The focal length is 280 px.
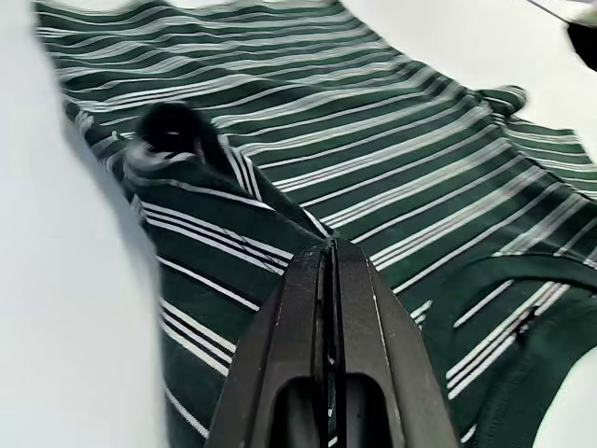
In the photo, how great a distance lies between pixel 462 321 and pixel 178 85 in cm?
24.8

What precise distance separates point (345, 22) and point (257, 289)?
37.9cm

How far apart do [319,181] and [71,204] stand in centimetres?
15.1

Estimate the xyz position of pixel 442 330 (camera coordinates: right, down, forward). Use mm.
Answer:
(71, 48, 149)

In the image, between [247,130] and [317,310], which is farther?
[247,130]

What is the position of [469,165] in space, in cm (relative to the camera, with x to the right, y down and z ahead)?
(12.9, -5.9, 22.5)

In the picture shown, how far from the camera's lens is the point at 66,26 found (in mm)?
249

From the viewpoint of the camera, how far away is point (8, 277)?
137 millimetres

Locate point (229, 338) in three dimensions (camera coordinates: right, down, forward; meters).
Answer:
(-0.032, 0.041, 0.116)

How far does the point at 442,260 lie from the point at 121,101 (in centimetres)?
23.3

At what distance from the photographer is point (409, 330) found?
6.1cm

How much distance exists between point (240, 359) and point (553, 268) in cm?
20.7

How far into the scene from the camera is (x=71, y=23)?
25.2 cm

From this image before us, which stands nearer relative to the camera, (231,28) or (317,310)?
(317,310)

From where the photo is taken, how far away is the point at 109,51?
9.67 inches

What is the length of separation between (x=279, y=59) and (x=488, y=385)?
0.314 metres

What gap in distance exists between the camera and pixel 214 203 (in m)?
0.132

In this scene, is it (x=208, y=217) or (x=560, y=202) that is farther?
(x=560, y=202)

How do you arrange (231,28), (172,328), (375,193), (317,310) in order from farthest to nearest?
(231,28) → (375,193) → (172,328) → (317,310)

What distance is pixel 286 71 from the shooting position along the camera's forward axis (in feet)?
0.877

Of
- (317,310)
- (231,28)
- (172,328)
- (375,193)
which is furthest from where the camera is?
(231,28)

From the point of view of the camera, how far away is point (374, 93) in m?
0.268

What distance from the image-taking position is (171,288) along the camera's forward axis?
0.129 meters
